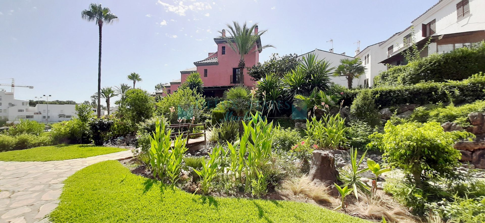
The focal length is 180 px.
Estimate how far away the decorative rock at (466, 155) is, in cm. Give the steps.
Opposite edges: (461, 156), (472, 156)
Physical size ≈ 27.0 cm
Apparent size = 472 − 461 = 11 px
Depth = focal length × physical size / apparent size = 180 × 27.0 / 11 = 441.8 cm
